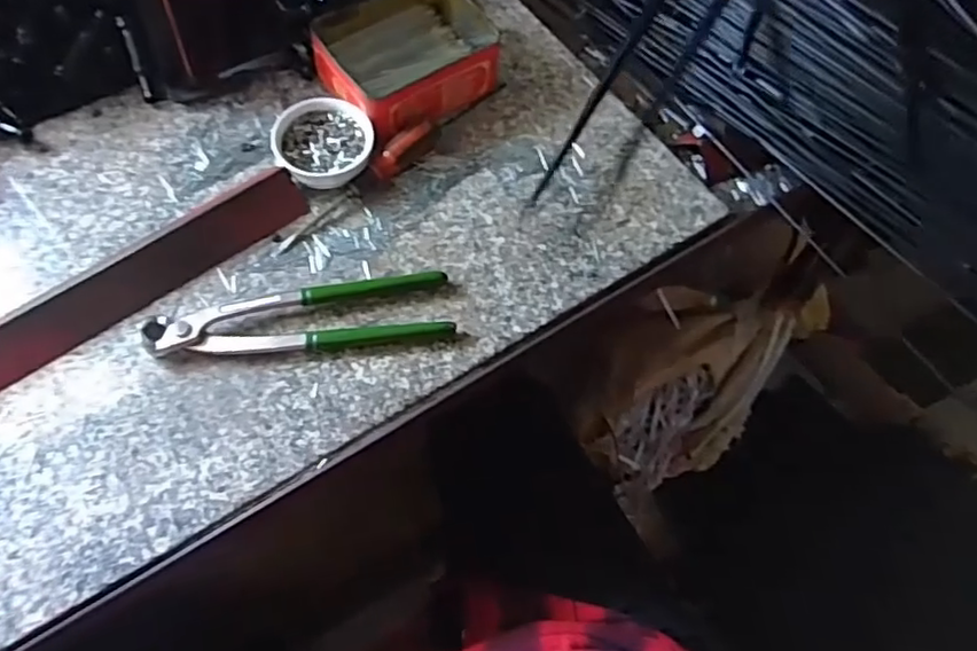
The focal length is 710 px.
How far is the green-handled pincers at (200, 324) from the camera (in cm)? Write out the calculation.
Edge pixels: (144, 342), (444, 284)
Real span across the line of sight ~ 20.2 cm
Span in the image = sqrt((444 - 144)**2 + (342 - 284)**2) = 306 px
Depth = focal length * real span / span in the image = 710 * 20.2 / 306 = 46.9 cm
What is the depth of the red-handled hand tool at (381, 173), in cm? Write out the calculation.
Edge pixels: (275, 253), (434, 125)
Real span across the line of sight ~ 14.8 cm
Span in the image = sqrt((434 - 275)**2 + (253 - 125)**2) = 204 px
Depth = focal length * real span / span in the image = 710 * 14.8 / 204 = 51.5 cm
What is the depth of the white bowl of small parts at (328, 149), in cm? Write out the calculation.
Edge pixels: (269, 143), (374, 143)
Real span across the line of sight ~ 7.8 cm
Span in the image = 374 - 269 = 105 px
Depth = focal length * real span / span in the image = 710 * 7.8 / 105 = 52.7 cm
